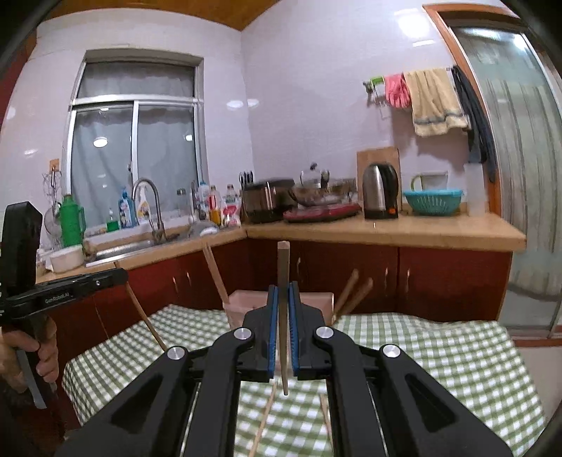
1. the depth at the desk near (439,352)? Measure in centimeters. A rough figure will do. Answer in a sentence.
I'd say 29cm.
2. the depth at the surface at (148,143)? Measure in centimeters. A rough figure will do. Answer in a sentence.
I'd say 130cm.
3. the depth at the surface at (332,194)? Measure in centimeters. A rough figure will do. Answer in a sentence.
I'd say 96cm.
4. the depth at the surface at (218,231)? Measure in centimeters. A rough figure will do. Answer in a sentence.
I'd say 107cm.
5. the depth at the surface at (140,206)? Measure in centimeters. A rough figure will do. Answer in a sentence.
I'd say 118cm.
